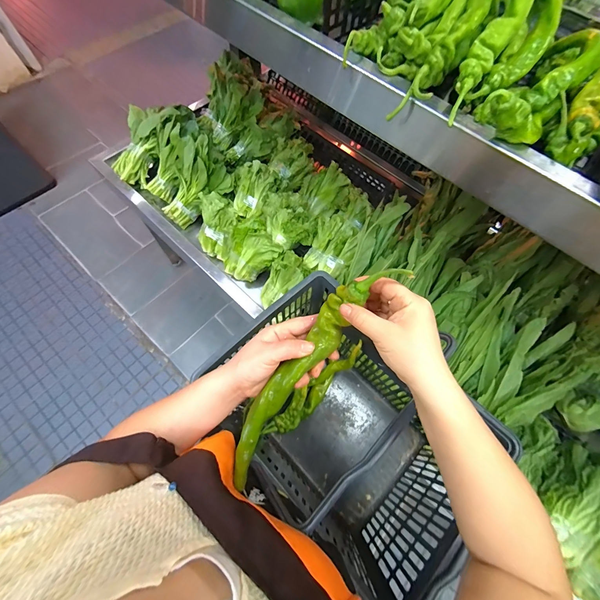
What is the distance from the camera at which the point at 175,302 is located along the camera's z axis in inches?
59.98

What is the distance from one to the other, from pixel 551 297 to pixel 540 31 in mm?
588

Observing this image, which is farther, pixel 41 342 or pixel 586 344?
pixel 41 342

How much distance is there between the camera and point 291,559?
0.24m

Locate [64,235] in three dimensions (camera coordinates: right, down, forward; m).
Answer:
(-1.361, -0.373, 1.626)

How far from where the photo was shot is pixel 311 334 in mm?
326

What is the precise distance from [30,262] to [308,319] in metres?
1.93

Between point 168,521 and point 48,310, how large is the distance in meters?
1.72

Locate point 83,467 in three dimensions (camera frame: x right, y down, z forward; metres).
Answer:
(-0.224, 0.173, 0.290)

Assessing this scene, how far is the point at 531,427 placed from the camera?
2.010 ft

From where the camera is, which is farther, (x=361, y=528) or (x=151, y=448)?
(x=361, y=528)

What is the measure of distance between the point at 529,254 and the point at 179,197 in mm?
979

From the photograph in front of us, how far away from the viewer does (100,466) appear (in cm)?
29.9

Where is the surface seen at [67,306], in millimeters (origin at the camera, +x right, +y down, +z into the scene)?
(-1225, 36, 1478)

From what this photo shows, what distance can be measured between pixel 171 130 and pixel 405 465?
1.09m

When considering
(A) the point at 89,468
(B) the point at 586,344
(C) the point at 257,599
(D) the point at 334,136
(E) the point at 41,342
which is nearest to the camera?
(C) the point at 257,599

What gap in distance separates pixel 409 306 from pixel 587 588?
0.77m

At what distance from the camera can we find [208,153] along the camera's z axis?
0.77 m

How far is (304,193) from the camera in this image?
900mm

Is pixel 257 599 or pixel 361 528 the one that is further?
pixel 361 528

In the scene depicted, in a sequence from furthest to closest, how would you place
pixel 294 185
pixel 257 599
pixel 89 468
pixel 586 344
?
pixel 294 185 > pixel 586 344 > pixel 89 468 > pixel 257 599

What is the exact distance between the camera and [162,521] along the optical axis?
0.23 m

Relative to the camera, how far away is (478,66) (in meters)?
0.32
